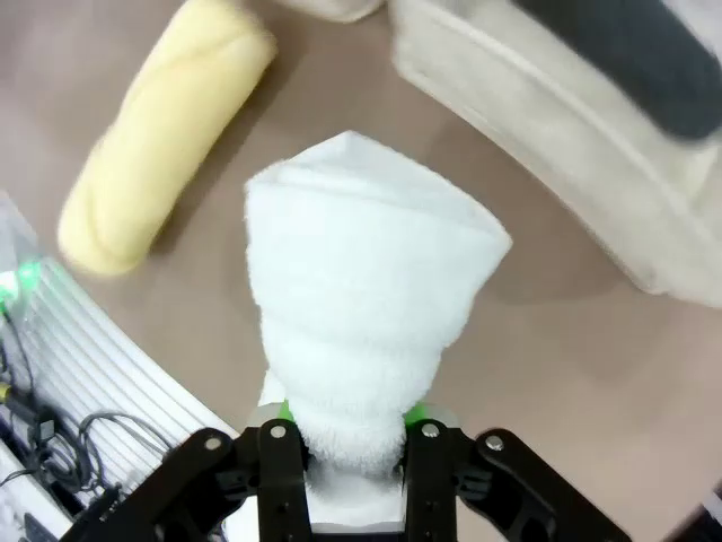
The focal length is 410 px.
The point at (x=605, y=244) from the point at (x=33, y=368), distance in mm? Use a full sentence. The direct distance between the point at (x=605, y=244) and the point at (x=33, y=368) works out to 814 millimeters.
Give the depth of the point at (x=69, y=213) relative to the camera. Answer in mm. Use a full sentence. Looking through the camera, the point at (x=69, y=213) is about 241 millimeters away.
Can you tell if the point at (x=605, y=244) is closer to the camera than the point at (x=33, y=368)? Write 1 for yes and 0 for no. 1
